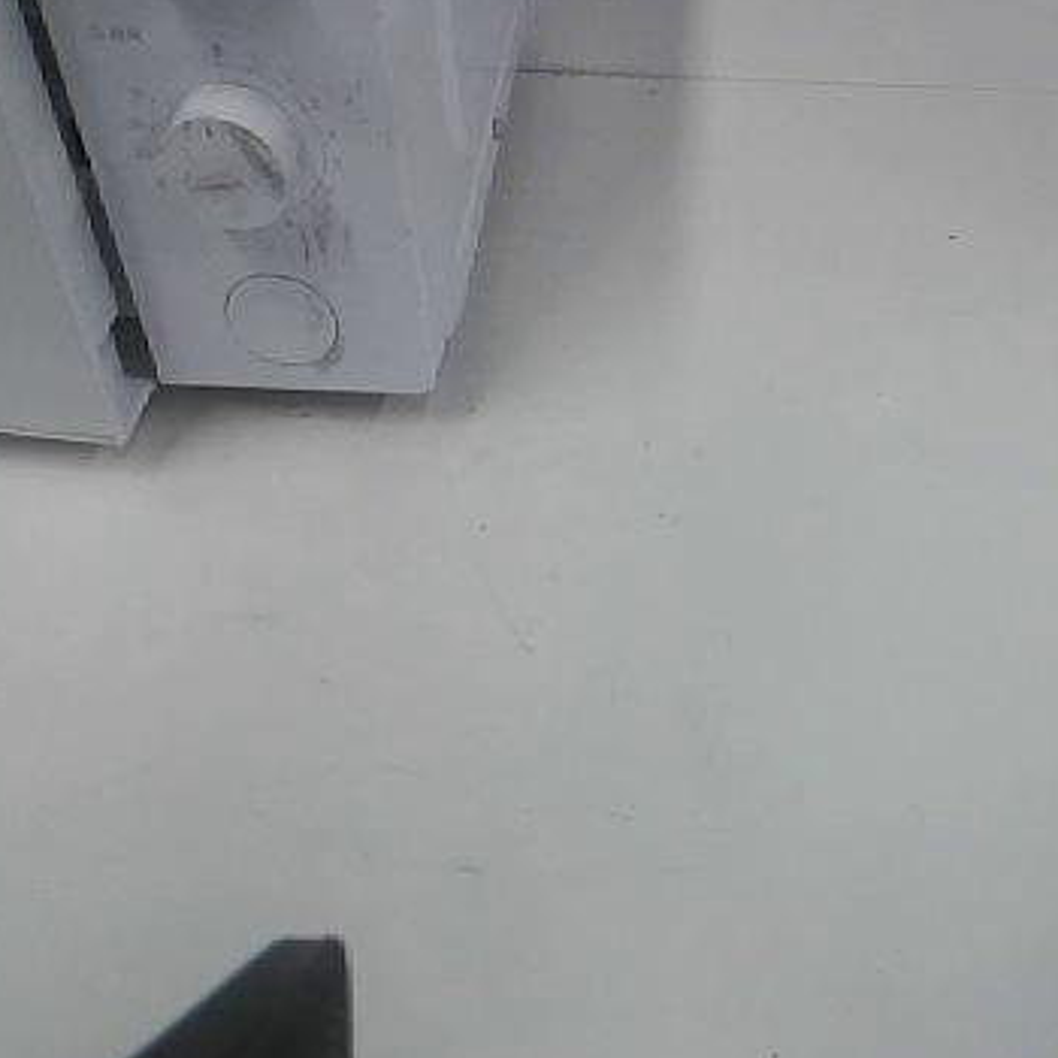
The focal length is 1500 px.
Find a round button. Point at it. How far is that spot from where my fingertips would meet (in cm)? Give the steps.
Where the fingertips would meet: pixel (732, 1040), depth: about 12.0 cm
Round button: pixel (285, 321), depth: about 49.2 cm
Forward = object depth - fingertip depth = 49.2 - 12.0 = 37.2 cm
Right of the fingertips: about -14.5 cm
Down from the fingertips: about -13.7 cm
Straight-line distance = sqrt(forward^2 + right^2 + down^2) = sqrt(37.2^2 + (-14.5)^2 + (-13.7)^2) = 42.2 cm
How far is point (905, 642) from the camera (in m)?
0.472
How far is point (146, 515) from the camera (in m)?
0.497
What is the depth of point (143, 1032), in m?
0.380
